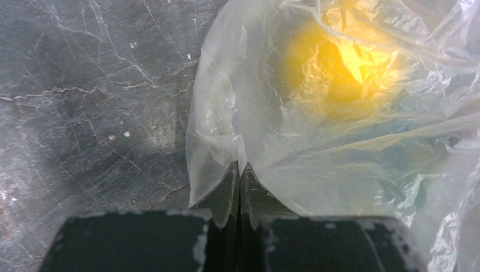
The depth of the yellow fruit is 16.9 cm.
The depth of the bag is 17.0 cm.
The estimated distance from the yellow fruit near (339, 69) to the bag near (335, 101) is 2.2 cm.
The width across the yellow fruit works out to 5.8 cm.
